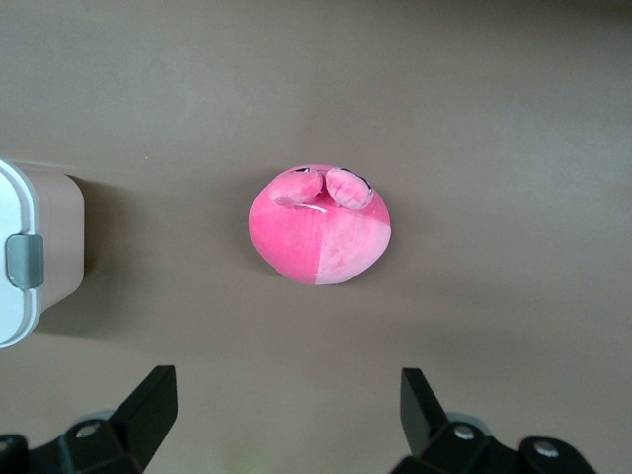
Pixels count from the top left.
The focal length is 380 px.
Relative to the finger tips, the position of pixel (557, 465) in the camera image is lower.
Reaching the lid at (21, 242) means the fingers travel 32.1 cm to the left, 2.5 cm up and 27.0 cm forward.
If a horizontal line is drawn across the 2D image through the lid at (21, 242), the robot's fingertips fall below it.
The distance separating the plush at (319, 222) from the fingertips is 28.2 cm.
